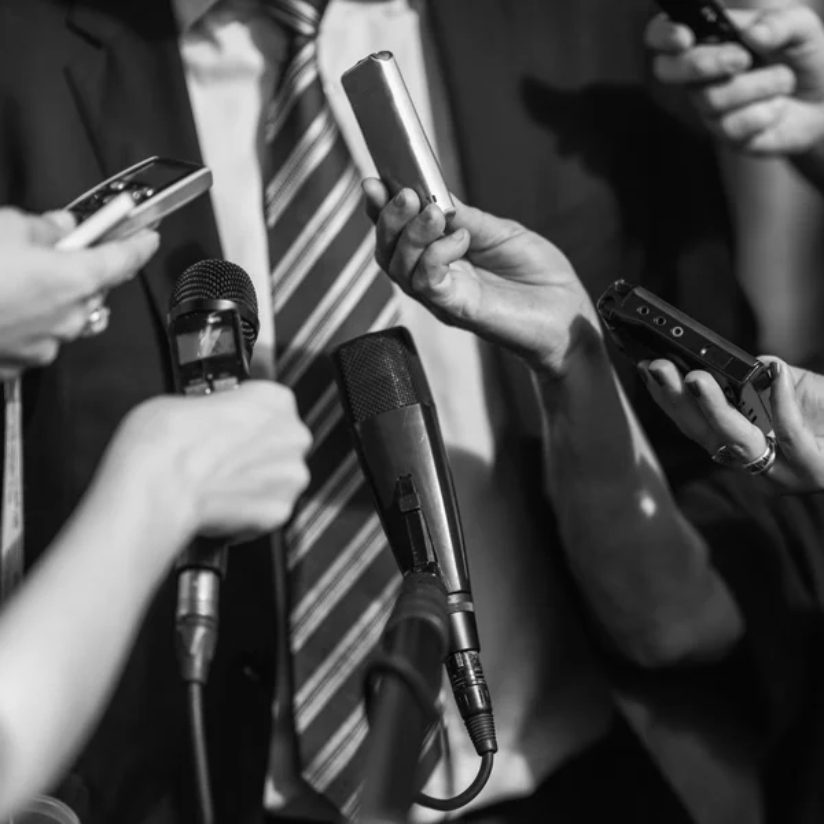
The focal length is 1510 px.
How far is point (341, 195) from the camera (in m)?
1.126
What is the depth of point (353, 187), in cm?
113.1
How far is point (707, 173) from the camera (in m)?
1.244
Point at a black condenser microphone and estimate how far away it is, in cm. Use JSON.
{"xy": [415, 492], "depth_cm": 87.1}
